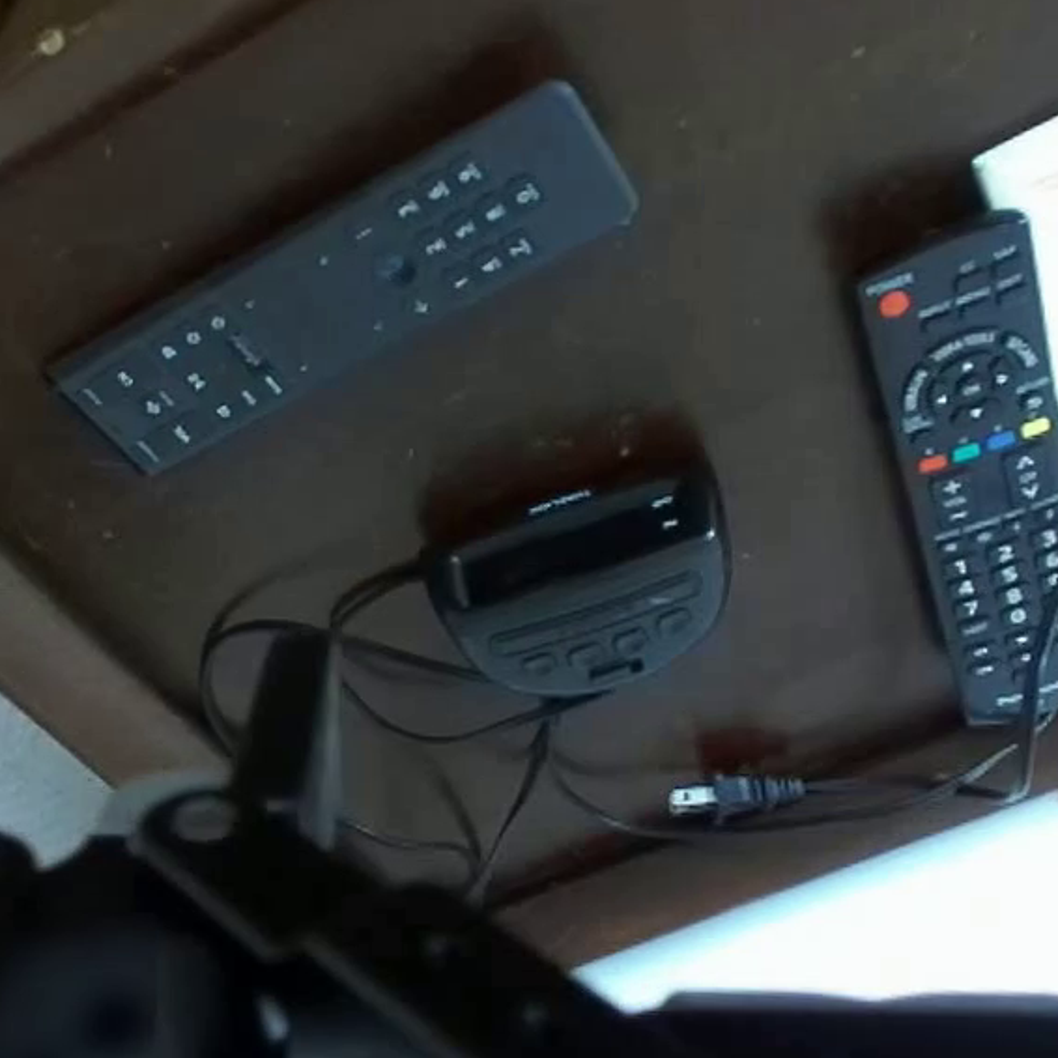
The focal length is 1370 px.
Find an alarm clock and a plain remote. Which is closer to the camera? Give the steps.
Alarm clock: pixel (591, 599), depth ≈ 43.1 cm
Plain remote: pixel (343, 279), depth ≈ 37.7 cm
Compare the depths: 37.7 < 43.1
Closer to the camera: plain remote
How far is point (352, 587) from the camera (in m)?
0.483
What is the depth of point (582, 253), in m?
0.403
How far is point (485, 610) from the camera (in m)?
0.435
